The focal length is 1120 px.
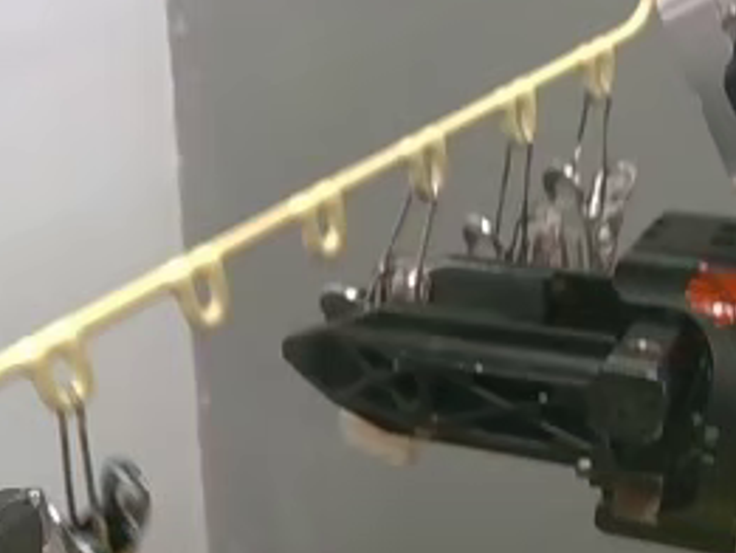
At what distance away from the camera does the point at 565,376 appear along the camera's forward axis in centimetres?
19.7

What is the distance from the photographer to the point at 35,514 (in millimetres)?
99

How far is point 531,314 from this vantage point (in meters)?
0.214

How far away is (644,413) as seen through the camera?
185 millimetres

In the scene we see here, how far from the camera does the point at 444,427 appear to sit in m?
0.213
